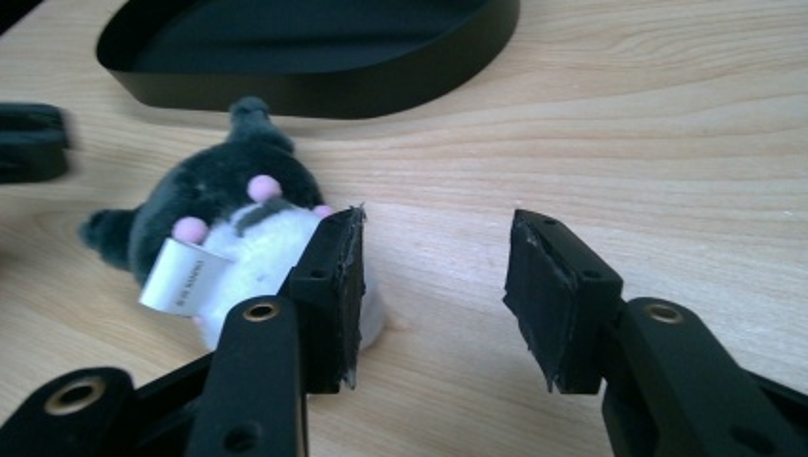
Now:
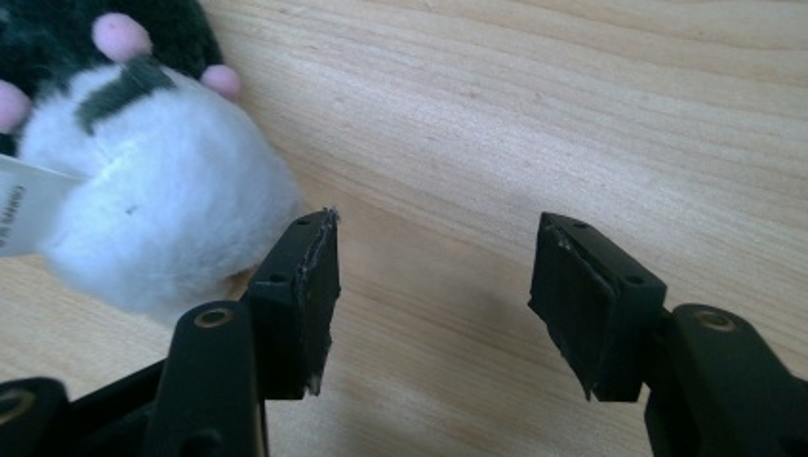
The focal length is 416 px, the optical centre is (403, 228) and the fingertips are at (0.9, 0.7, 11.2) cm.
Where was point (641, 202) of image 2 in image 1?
[690, 268]
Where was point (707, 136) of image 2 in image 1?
[743, 204]
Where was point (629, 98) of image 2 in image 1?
[655, 187]
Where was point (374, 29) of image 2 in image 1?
[433, 175]
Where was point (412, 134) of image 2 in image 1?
[470, 242]
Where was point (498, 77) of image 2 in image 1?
[535, 191]
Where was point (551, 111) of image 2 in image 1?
[586, 208]
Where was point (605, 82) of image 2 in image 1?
[629, 179]
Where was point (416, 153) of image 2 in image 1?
[475, 255]
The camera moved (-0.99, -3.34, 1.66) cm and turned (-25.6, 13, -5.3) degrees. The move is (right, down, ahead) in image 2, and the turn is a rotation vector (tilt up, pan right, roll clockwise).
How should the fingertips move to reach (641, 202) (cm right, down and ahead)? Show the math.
Match in image 1: (690, 268)
Lens distortion: small
With the camera's turn undone = (690, 268) rotated by (25.6, -13, 5.3) degrees = (580, 103)
Disparity in y = 103 − 202 = -99 px
Pixels from centre = 103 − 228 = -125 px
Depth = (focal length × move down − pixels from centre × move ahead) ÷ disparity = (416 × (-3.34) − (-125) × 1.66) ÷ (-99) = (-1389.44 − (-207.5)) ÷ (-99) = -1181.94 ÷ (-99) = 11.9 cm
Right of the camera = (x − centre x) × depth ÷ focal length = (641 − 403) × 11.9 ÷ 416 = 6.8 cm
Down from the camera = (y − centre y) × depth ÷ focal length = (202 − 228) × 11.9 ÷ 416 = -0.7 cm
From the fingertips = (right, down, depth) − fingertips = (6.8, -0.7, 11.9) − (0.9, 0.7, 11.2) = (5.9, -1.4, 0.7) cm
Is that point where the fingertips would close? no
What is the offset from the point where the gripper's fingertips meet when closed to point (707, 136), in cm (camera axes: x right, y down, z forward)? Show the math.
Match in image 1: (743, 204)
Lens distortion: small
With the camera's turn undone = (743, 204) rotated by (25.6, -13, 5.3) degrees = (643, 46)
Disparity in y = 46 − 136 = -90 px
Pixels from centre = 46 − 228 = -182 px
Depth = (focal length × move down − pixels from centre × move ahead) ÷ disparity = (416 × (-3.34) − (-182) × 1.66) ÷ (-90) = (-1389.44 − (-302.12)) ÷ (-90) = -1087.32 ÷ (-90) = 12.1 cm
Right of the camera ≈ 9.0 cm
Down from the camera ≈ -2.7 cm
From the fingertips = (right, down, depth) − fingertips = (9.0, -2.7, 12.1) − (0.9, 0.7, 11.2) = (8.1, -3.4, 0.9) cm
Is that point where the fingertips would close? no
